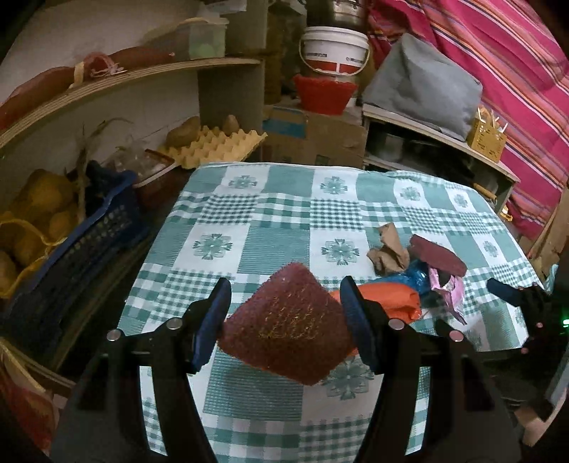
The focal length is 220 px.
Does the wooden shelf located at column 135, row 77 fall at a range of less than 40 cm from the camera? Reply YES or NO. YES.
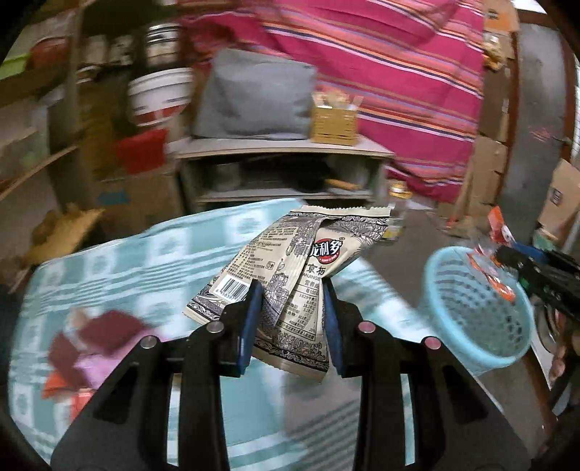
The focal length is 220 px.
Does the small wicker basket located at column 335, row 123 fall at a range of less than 40 cm from the camera? Reply YES or NO. NO.
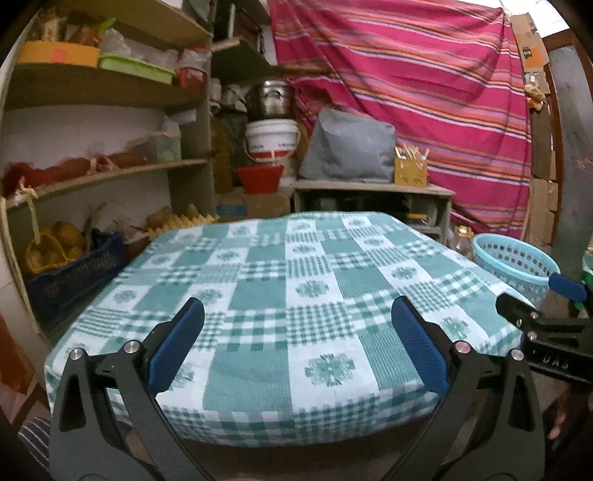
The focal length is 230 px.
Does the point at column 241, row 290 fall at a range of less than 25 cm from the camera? Reply YES or NO. NO.
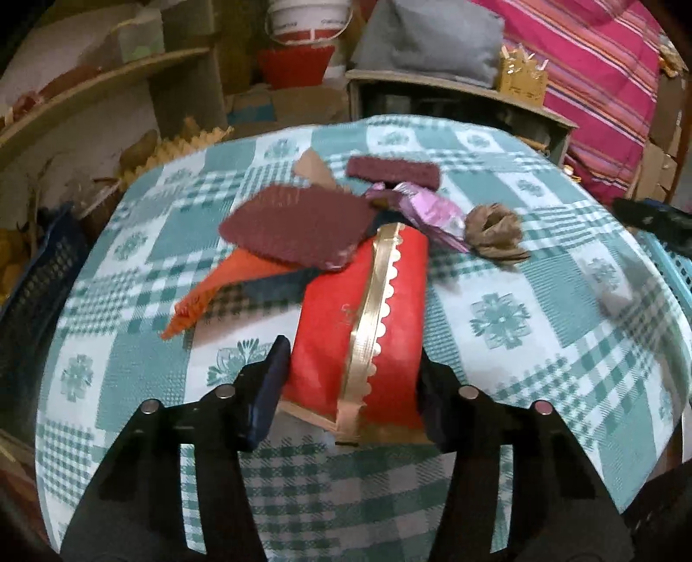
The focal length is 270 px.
Does the scalloped gold strip located at column 368, row 319 fall at a range of less than 4.2 cm from the camera? Reply YES or NO. NO.
